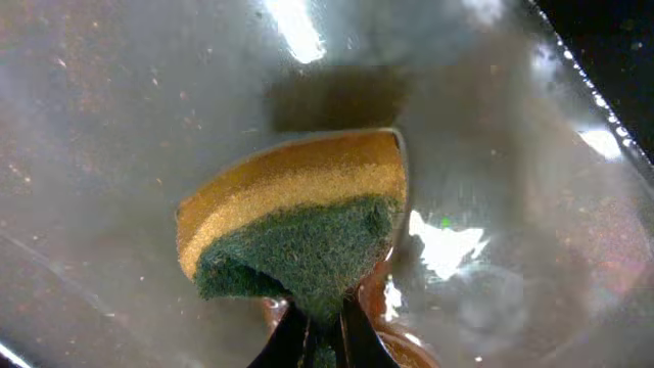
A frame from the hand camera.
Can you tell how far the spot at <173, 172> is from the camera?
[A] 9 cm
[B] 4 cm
A
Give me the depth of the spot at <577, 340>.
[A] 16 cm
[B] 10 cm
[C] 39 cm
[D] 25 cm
B
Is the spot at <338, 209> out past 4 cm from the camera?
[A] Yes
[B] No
A
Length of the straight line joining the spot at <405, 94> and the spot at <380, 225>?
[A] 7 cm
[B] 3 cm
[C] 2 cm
B
